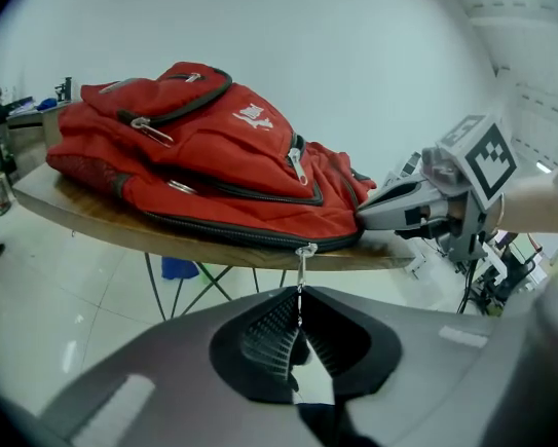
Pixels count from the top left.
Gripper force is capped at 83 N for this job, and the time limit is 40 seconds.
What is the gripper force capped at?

83 N

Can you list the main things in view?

Backpack, wooden table, two grippers, marker cube, wall

The surface at <411, 104>: less than 2 m from camera? Answer yes or no.

Yes

In this picture, how far from the camera is the dark zipper @ <227, 228> in m? Reply in plain English.

The distance between the lens and the dark zipper @ <227, 228> is 0.112 m.

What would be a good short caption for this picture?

Two grippers working on a bag's zipper

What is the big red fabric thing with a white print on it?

A backpack

Give me the range from the camera to the surface at <238, 226>. In m, please. Reply in plain English.

In camera coordinates, the surface at <238, 226> has a depth of 0.115 m.

